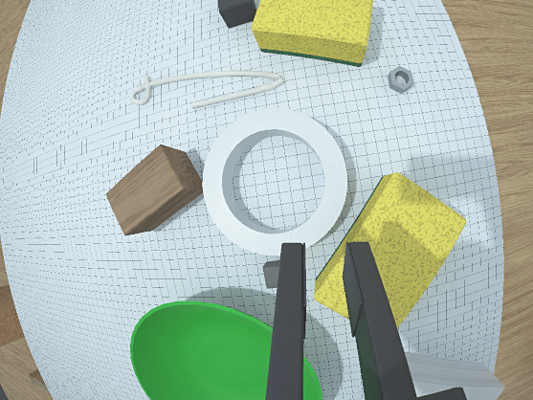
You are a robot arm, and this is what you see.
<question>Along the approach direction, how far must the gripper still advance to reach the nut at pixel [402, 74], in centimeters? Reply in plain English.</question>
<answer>The along-axis distance from the fingertips to the nut at pixel [402, 74] works out to 13.9 centimeters.</answer>
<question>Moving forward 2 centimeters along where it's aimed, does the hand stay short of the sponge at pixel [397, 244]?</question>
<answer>Yes</answer>
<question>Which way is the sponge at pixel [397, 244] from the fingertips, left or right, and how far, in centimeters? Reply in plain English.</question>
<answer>The side offset from the fingertips to the sponge at pixel [397, 244] works out to 5.5 centimeters right.</answer>
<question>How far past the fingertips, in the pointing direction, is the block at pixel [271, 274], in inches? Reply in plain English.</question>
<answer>Along where the gripper points, the separation between its tips and the block at pixel [271, 274] is 2.5 inches.</answer>
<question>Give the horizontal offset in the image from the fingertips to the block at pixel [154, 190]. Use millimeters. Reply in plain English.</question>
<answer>In the left-right direction, the block at pixel [154, 190] is displaced from the claw by 118 millimeters left.</answer>
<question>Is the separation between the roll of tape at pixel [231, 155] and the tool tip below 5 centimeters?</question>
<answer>No</answer>
